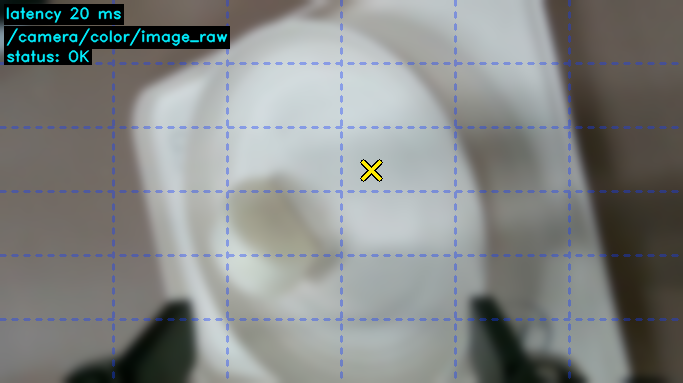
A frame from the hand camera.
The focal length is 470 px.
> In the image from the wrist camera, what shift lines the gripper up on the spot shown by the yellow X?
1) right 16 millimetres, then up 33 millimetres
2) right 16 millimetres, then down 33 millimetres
1) right 16 millimetres, then up 33 millimetres
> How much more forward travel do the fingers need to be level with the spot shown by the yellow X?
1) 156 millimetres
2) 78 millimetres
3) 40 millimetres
2) 78 millimetres
